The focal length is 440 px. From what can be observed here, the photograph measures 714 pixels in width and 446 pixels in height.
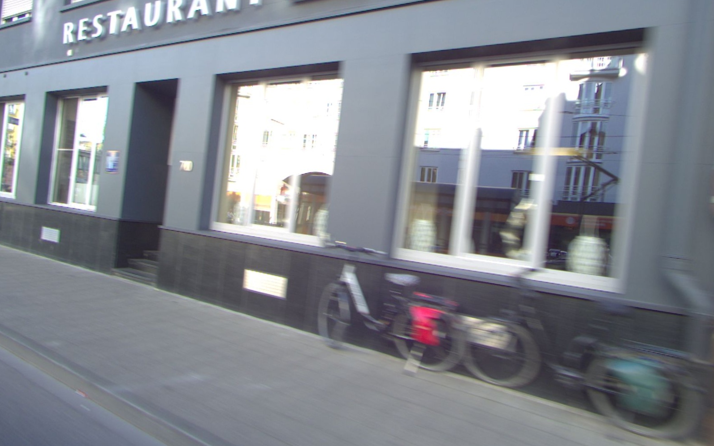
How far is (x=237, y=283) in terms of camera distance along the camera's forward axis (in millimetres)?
6280

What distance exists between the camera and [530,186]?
42.7 ft

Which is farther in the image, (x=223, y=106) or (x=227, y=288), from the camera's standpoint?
(x=223, y=106)

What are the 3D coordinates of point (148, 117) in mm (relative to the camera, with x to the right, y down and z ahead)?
(-3858, -1878, 8291)

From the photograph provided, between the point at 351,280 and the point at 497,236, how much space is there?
1240cm

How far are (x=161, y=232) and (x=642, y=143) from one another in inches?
317

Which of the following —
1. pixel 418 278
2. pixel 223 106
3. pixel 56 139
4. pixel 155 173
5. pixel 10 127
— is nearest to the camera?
pixel 418 278

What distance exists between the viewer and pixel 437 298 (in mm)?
4379

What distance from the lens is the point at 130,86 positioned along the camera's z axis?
803 cm

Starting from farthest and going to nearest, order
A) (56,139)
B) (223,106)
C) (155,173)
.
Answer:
(56,139)
(155,173)
(223,106)

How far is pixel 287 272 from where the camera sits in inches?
228

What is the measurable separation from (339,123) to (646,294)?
12.2 feet

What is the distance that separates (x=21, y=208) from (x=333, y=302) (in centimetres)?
869

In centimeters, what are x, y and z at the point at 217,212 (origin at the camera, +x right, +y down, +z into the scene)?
(-222, -16, 707)

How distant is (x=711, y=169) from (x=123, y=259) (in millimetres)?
8497

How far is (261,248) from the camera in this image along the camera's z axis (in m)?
6.08

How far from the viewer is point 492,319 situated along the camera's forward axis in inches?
163

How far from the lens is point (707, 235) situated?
3.60 meters

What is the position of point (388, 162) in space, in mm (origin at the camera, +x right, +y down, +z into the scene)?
(375, -681, 5199)

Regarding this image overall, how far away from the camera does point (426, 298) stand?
14.4 feet

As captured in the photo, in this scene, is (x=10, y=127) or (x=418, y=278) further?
(x=10, y=127)

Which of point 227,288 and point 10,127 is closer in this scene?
point 227,288

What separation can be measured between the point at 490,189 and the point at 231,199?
7949 mm
